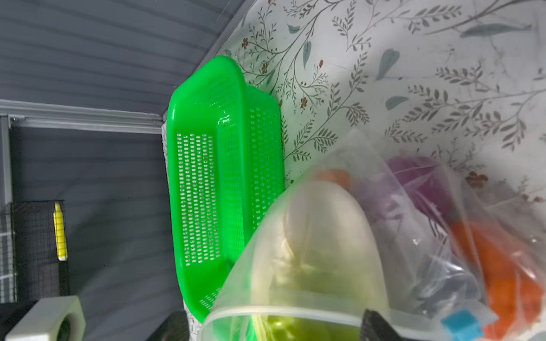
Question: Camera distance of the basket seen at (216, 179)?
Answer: 53.6 cm

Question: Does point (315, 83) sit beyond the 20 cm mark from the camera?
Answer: yes

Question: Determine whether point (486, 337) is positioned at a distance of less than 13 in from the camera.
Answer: yes

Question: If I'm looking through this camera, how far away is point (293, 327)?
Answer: 13.1 cm

